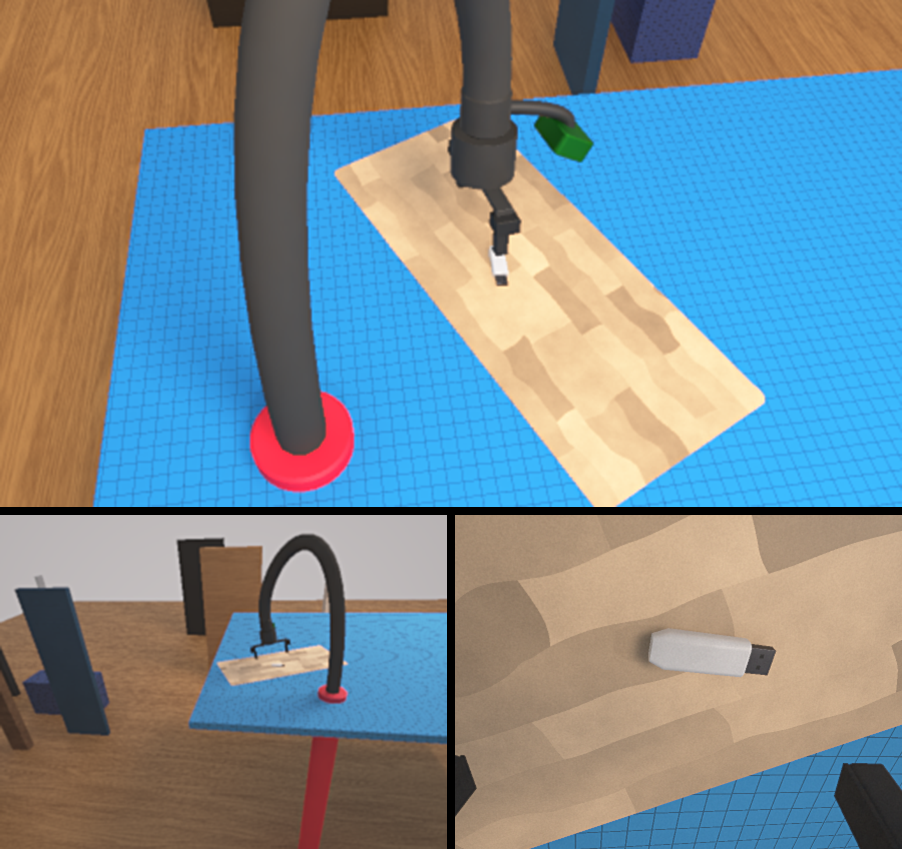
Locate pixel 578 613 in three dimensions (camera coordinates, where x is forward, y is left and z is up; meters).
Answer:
(0.129, 0.037, 0.026)

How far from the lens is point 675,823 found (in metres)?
0.20

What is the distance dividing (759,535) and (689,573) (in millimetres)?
28

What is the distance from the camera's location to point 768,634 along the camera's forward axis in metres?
0.15

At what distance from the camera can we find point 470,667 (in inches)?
5.25

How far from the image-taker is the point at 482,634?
12.8 cm

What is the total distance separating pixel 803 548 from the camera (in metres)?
0.13

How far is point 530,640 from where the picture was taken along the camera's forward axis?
131 millimetres

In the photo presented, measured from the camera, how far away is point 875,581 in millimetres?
141

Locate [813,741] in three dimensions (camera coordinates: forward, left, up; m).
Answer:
(0.182, -0.072, -0.032)

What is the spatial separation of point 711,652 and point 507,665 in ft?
0.26

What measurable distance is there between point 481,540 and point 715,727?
119 mm

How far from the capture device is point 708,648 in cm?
13.4

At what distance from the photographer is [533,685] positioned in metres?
0.14

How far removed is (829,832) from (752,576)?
0.615 feet

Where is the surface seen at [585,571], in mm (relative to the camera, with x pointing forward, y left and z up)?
(122, 33, 39)

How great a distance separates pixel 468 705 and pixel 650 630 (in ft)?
0.26
